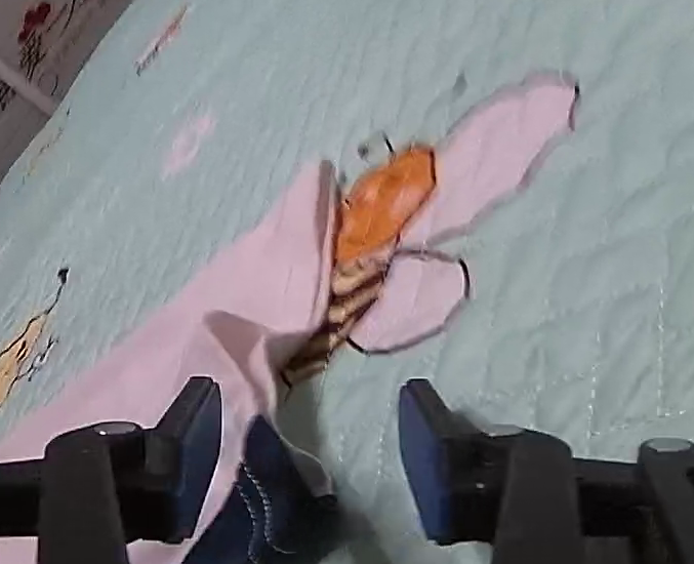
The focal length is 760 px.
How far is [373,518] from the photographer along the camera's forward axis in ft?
0.483

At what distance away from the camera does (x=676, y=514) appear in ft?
0.242

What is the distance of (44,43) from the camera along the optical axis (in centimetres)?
198.8

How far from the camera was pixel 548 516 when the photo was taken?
0.077m

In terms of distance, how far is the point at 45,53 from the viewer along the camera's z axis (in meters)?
2.004

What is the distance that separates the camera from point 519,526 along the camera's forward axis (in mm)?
76

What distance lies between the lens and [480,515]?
98 mm

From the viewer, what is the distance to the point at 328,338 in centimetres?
19.2
